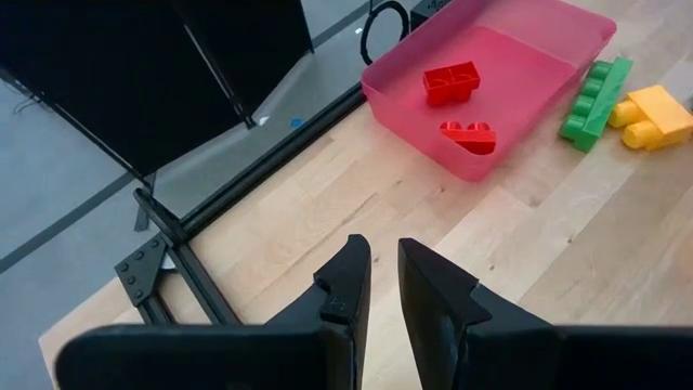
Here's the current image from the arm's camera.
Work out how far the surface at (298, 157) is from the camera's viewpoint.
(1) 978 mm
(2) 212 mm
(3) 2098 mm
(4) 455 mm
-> (4) 455 mm
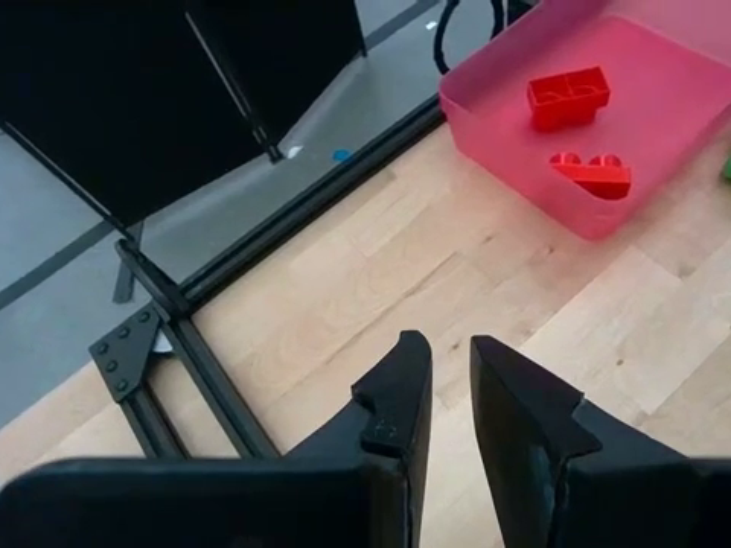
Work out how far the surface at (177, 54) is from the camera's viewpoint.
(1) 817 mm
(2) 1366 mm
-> (2) 1366 mm
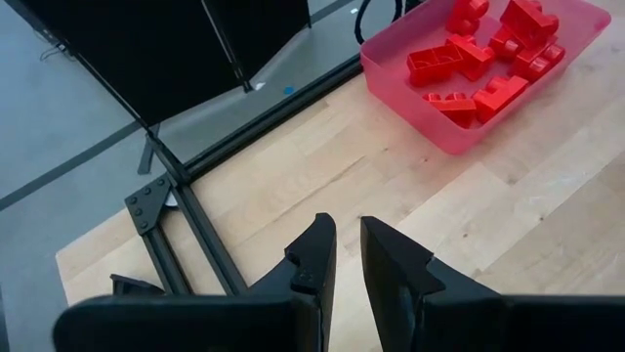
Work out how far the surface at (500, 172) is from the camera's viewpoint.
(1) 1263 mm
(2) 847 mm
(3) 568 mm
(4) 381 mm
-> (4) 381 mm
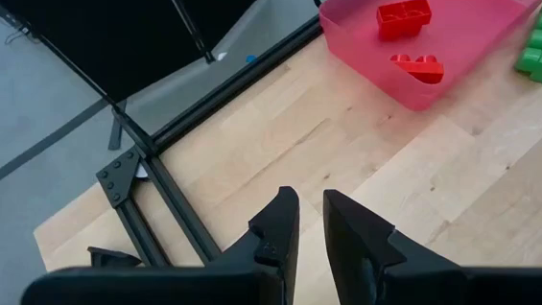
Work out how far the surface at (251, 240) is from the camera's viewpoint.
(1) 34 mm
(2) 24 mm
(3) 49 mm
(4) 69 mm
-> (4) 69 mm
